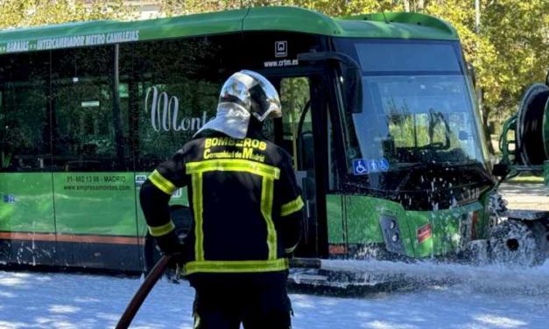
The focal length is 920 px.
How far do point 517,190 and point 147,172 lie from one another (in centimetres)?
1555

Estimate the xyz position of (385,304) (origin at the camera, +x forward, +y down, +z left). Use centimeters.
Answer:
(881, 135, -107)

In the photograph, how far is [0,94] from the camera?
39.1 ft

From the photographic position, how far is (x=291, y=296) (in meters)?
9.55

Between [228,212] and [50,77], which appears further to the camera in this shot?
[50,77]

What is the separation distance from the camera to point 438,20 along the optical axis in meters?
10.4

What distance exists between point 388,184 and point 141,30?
3522 mm

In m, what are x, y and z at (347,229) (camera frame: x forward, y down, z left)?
(9.21, 0.66, -0.73)

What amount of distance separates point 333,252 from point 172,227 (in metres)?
5.06

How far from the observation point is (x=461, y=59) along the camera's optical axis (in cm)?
1012

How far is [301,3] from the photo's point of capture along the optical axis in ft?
77.7

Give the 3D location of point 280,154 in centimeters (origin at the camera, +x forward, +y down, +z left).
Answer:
(423, -5, -3)

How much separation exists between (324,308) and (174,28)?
12.2 feet

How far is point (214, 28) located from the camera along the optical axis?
394 inches

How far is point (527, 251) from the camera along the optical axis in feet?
31.7

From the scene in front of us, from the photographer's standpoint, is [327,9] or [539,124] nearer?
[539,124]

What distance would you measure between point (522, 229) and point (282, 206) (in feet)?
19.9

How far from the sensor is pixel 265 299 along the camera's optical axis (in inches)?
163

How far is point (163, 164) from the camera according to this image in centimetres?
429

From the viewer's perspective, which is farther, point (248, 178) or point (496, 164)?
point (496, 164)

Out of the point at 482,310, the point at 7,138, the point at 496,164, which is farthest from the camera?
the point at 7,138

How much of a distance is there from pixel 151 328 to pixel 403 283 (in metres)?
3.34

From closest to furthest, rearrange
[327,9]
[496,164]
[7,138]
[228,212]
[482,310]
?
1. [228,212]
2. [482,310]
3. [496,164]
4. [7,138]
5. [327,9]
